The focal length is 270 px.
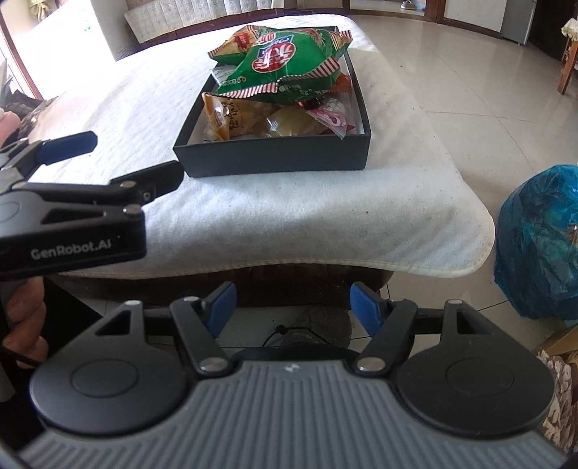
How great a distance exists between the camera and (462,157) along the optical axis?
2.707 feet

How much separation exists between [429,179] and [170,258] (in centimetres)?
24.2

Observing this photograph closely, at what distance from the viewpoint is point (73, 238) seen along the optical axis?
68 mm

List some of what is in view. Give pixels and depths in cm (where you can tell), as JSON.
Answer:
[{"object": "blue bag", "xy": [538, 245]}, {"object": "box", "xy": [275, 161], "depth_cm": 22.3}, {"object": "green bag", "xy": [285, 61], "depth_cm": 17.8}]

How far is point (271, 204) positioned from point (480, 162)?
94.4 centimetres

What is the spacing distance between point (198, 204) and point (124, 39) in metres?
2.311

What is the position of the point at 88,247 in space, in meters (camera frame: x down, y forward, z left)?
(0.010, 0.073, 0.072)

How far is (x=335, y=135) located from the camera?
0.201 metres

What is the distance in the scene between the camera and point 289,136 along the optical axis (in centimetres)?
20.7

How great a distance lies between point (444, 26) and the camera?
1730 mm

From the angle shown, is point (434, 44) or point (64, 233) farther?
point (434, 44)

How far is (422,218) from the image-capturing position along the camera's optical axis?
0.206 meters

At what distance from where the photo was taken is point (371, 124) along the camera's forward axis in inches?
9.95

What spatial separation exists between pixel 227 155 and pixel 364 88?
0.189 meters

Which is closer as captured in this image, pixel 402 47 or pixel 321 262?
pixel 321 262

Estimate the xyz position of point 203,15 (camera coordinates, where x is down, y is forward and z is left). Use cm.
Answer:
(-150.6, 145.5, 66.4)

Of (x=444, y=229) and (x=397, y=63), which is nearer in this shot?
(x=444, y=229)

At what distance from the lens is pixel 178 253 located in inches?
8.77
